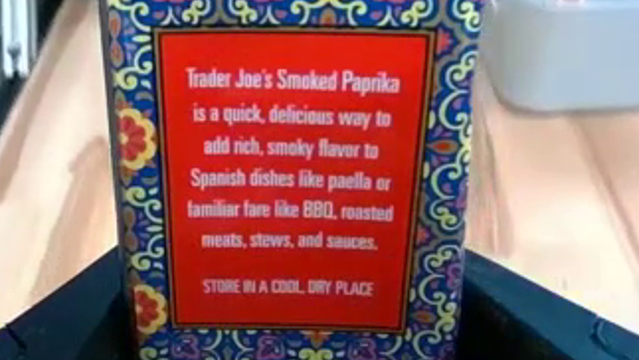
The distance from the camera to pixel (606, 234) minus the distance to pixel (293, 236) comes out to 272 mm.
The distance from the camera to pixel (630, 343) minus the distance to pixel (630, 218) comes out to -278 mm.
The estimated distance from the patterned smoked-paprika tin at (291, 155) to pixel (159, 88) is 17 mm.
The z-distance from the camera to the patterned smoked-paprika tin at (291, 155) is 73 mm.
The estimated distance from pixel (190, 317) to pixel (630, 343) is 51 mm.
